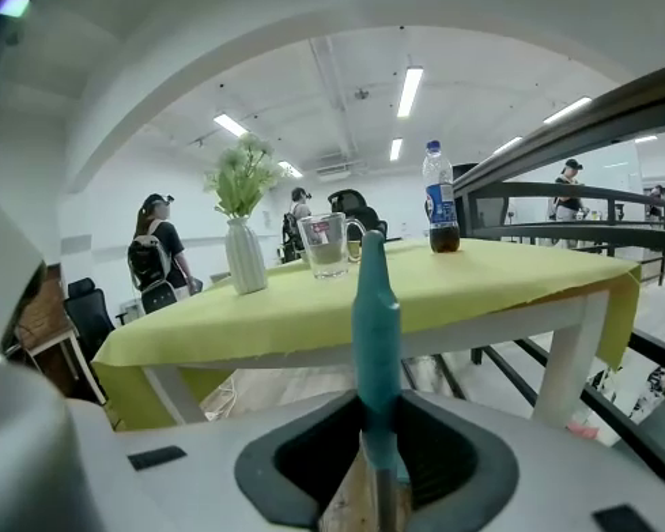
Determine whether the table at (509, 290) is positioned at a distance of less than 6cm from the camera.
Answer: no
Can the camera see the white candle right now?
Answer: no
